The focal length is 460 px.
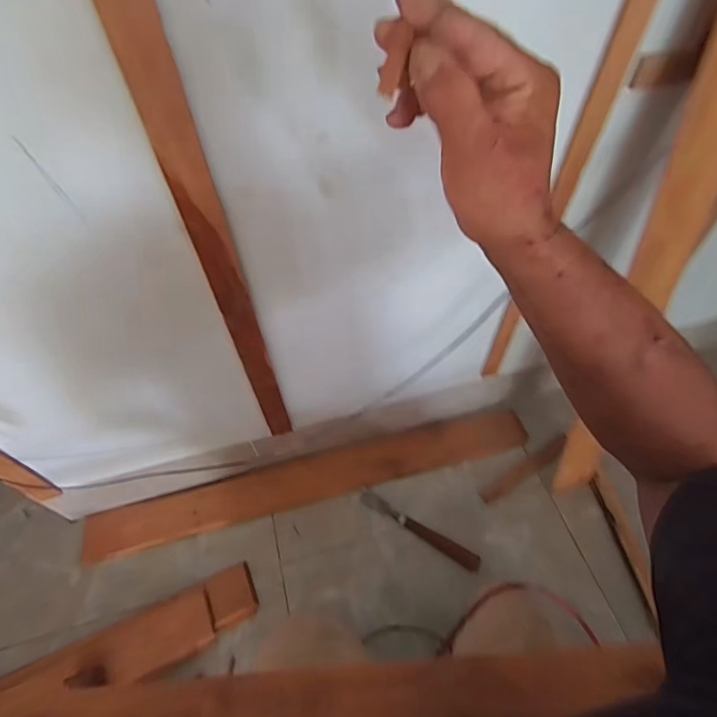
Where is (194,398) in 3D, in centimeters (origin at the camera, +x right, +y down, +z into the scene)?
(-27.9, 6.8, 78.2)

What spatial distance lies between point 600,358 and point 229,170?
0.403 metres

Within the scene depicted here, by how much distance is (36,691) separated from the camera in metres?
0.716

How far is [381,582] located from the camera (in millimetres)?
904

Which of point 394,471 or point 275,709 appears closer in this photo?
point 275,709

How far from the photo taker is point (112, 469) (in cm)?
88.6

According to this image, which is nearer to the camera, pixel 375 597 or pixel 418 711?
pixel 418 711

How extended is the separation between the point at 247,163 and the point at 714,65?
0.492 meters

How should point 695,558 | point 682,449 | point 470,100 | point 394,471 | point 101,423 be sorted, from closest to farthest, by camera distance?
point 470,100 < point 695,558 < point 682,449 < point 101,423 < point 394,471

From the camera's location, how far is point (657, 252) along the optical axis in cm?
60.0

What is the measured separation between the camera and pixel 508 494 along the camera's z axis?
1.013 metres

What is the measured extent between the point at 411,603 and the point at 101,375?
68.3cm

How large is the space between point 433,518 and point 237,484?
44.3 cm

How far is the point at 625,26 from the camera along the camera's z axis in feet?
1.559

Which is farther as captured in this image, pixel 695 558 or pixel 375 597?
pixel 375 597

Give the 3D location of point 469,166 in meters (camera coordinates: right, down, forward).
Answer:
(0.060, -0.104, 0.249)

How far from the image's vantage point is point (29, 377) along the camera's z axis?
0.659m

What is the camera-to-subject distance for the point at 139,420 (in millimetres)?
790

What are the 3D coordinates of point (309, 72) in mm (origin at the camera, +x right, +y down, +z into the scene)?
(-47, -274, 440)

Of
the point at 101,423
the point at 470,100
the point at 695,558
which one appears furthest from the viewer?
the point at 101,423

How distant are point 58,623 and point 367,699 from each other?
68.5cm

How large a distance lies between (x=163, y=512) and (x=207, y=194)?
74.3 centimetres

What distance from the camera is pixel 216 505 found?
3.281 ft
